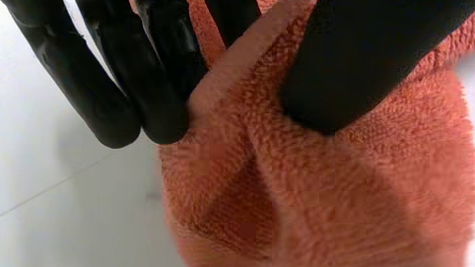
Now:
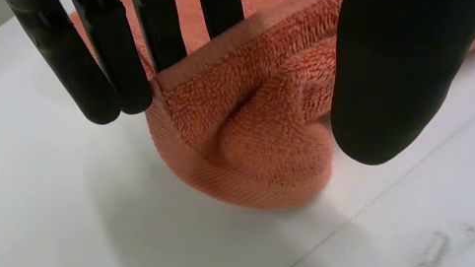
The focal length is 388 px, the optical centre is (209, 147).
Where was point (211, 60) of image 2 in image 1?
moved
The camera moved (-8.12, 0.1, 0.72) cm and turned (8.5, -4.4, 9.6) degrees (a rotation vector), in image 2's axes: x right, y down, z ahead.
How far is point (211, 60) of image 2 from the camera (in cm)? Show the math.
Same point in image 1: it moved, so can't triangulate
Estimated depth ≈ 13.1 cm
